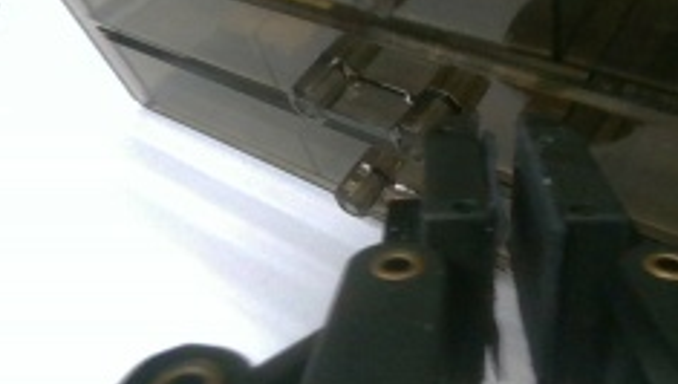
Find the depth of the small silver metal drawer knobs near 388,99. Roughly is fine. Say it as you would aloud.
Answer:
One hundred eleven millimetres.
Distance between the spot at pixel 474,310 and the spot at pixel 67,339 please
Roughly is fine. Say it as you would aloud.
Answer:
One hundred thirty-two millimetres.
Guess how far the spot at pixel 667,62 is from the lens. Roughly is fine. Say it as you would aloud.
Answer:
Sixty-nine millimetres.
So how far away from us is the spot at pixel 284,373 in this picture? Roughly is fine. Say it as you would aloud.
Answer:
Sixty-five millimetres.
